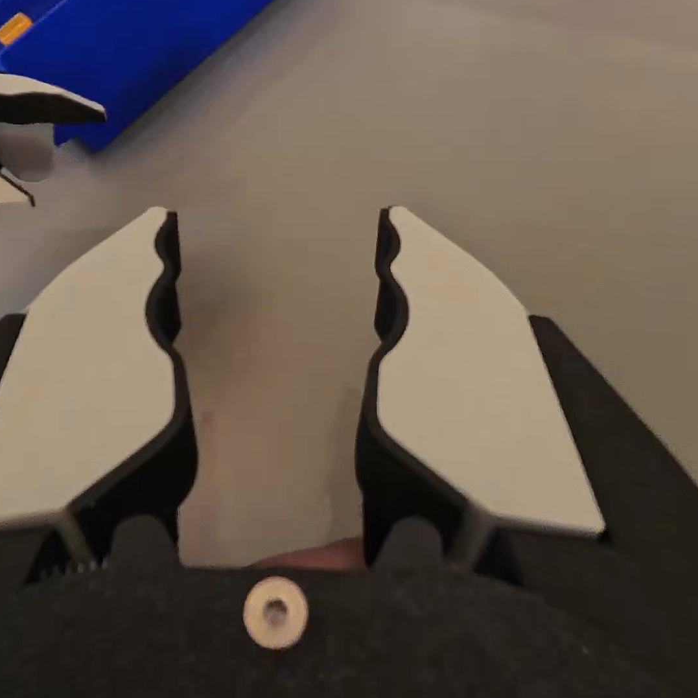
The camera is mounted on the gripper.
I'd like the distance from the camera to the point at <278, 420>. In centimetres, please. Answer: about 24cm
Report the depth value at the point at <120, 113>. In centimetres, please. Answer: about 36cm
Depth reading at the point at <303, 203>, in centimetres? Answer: about 29cm
